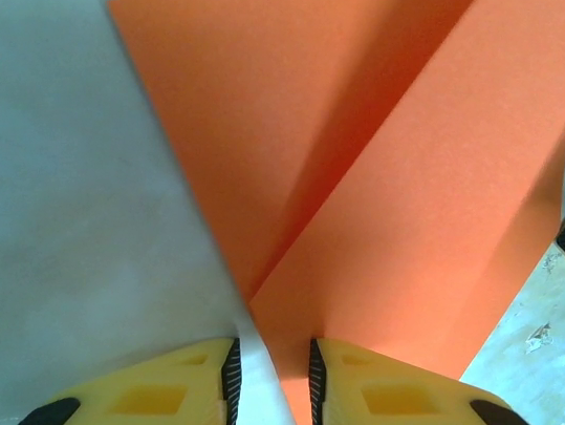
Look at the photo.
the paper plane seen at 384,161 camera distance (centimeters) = 9
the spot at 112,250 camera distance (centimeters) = 7
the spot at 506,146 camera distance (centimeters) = 10
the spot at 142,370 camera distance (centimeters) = 7
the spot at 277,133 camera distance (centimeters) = 7
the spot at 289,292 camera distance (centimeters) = 9
